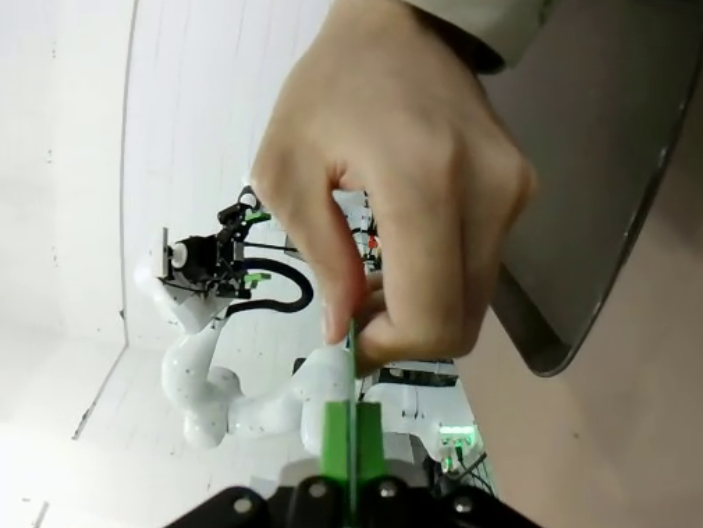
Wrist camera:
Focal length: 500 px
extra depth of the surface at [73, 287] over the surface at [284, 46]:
60cm
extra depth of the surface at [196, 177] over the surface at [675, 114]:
309cm
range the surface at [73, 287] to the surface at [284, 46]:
247cm
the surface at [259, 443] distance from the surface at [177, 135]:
221cm
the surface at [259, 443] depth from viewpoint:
332cm
